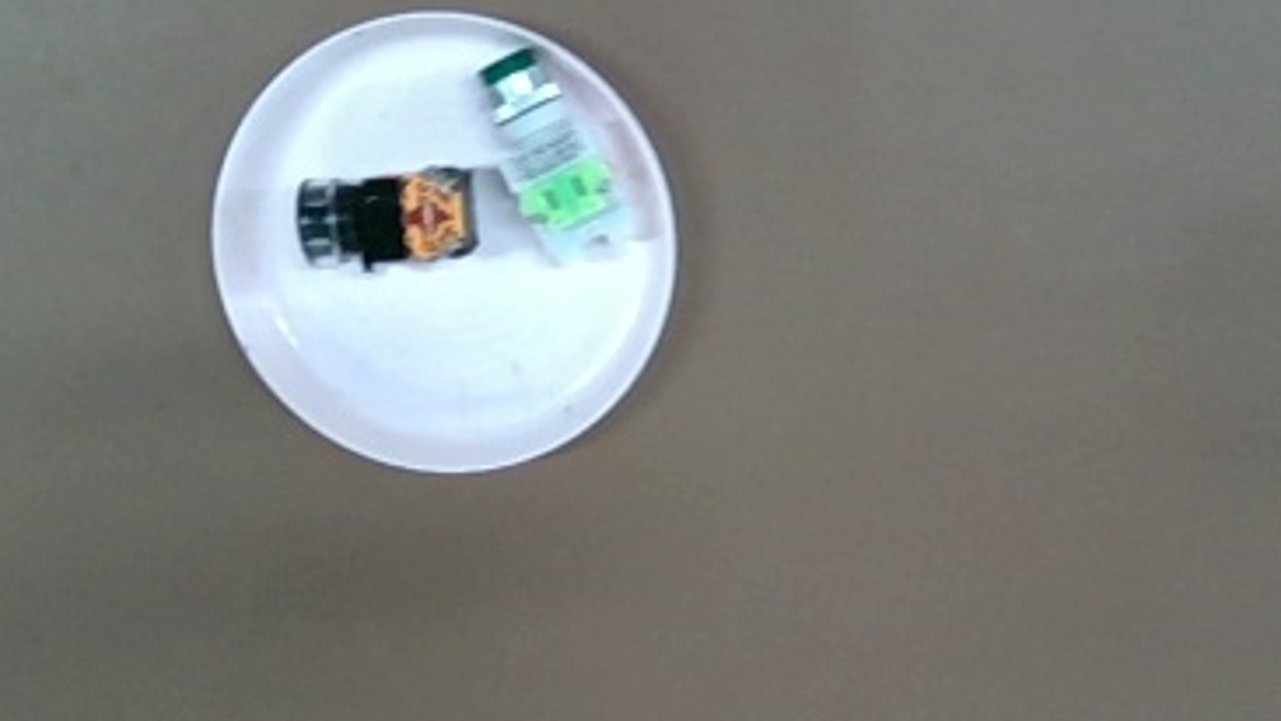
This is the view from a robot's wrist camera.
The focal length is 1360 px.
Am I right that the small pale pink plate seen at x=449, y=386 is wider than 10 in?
no
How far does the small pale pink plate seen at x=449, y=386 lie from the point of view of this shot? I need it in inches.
Approximately 22.4 in.
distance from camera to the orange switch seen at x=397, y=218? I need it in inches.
Roughly 20.7 in.
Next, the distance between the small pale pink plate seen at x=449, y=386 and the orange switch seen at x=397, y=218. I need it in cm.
Best guess: 8.0 cm.
